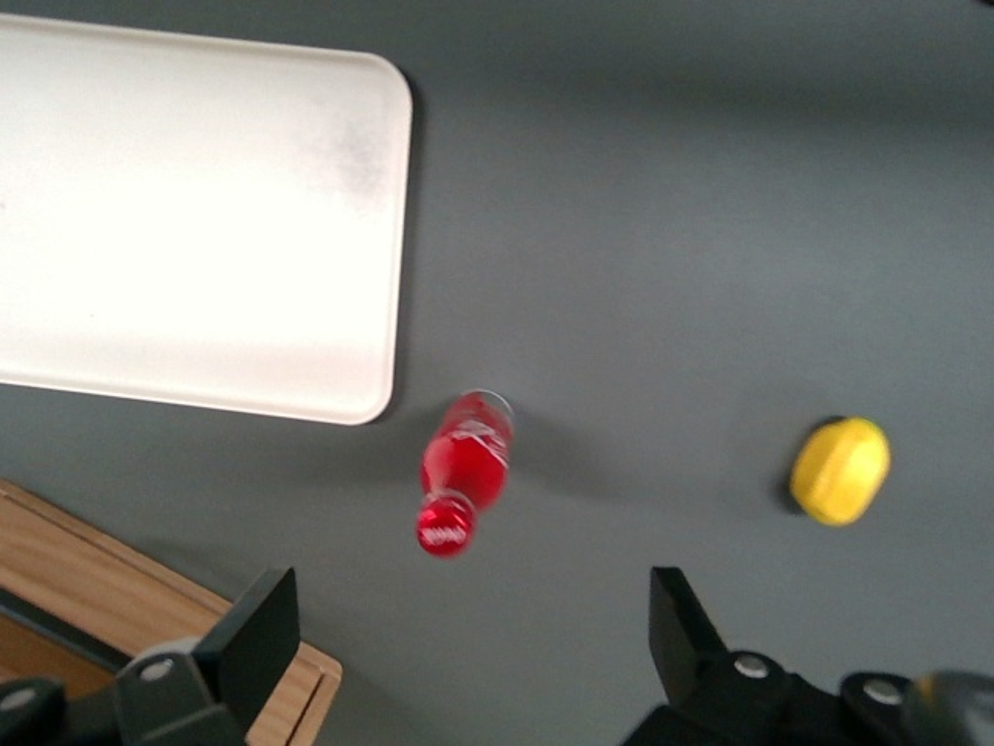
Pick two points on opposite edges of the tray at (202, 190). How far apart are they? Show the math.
Physical size ≈ 27.2 cm
Opposite edges: (174, 402), (213, 39)
Size in the image = √((213 − 174)² + (402 − 39)²) = 365 px
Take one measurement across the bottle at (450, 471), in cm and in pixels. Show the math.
Physical size ≈ 5.2 cm
Opposite edges: (421, 468), (505, 479)
Size in the image = √((505 − 421)² + (479 − 468)²) = 85 px
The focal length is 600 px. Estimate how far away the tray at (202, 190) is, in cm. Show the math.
Distance = focal length × physical size / size in the image = 600 × 27.2 / 365 = 44.7 cm
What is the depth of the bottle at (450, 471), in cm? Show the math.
Distance = focal length × physical size / size in the image = 600 × 5.2 / 85 = 36.7 cm
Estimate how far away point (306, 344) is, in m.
0.46
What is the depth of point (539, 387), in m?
0.46
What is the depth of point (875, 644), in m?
0.50
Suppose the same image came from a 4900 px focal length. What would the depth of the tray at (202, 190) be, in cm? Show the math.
Distance = focal length × physical size / size in the image = 4900 × 27.2 / 365 = 365.2 cm
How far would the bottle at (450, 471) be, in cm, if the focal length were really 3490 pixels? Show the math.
Distance = focal length × physical size / size in the image = 3490 × 5.2 / 85 = 213.5 cm
